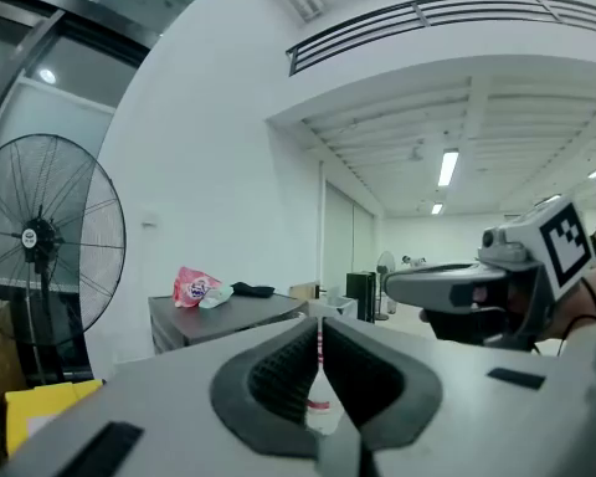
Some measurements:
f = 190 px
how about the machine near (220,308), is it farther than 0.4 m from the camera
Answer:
yep
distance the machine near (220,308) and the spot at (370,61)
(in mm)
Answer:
around 1999 mm
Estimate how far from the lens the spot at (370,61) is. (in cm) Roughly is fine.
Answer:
around 109 cm
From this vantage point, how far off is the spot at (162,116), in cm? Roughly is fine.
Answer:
around 97 cm
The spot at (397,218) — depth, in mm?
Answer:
around 5409 mm
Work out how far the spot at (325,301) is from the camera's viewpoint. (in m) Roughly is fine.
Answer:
around 2.42 m
